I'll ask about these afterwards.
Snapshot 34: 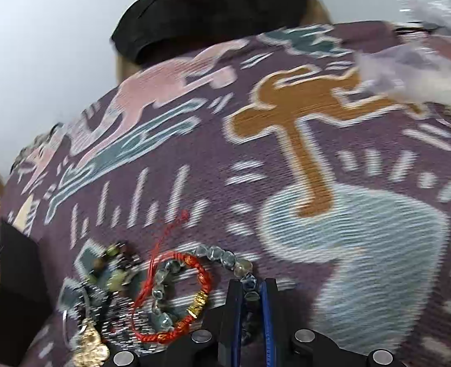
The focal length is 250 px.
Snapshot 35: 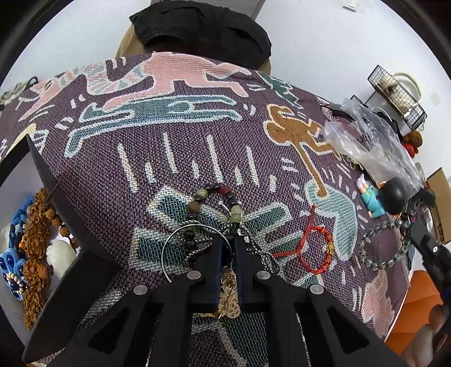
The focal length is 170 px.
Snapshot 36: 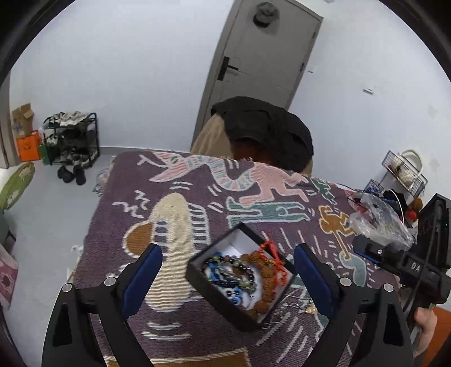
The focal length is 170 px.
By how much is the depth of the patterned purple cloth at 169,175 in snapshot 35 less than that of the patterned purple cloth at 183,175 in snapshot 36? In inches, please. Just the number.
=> 9.9
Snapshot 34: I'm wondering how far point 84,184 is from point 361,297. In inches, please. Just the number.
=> 11.5
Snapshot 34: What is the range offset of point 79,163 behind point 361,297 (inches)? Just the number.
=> 8.3
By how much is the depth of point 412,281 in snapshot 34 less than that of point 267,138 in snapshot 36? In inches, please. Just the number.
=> 23.3
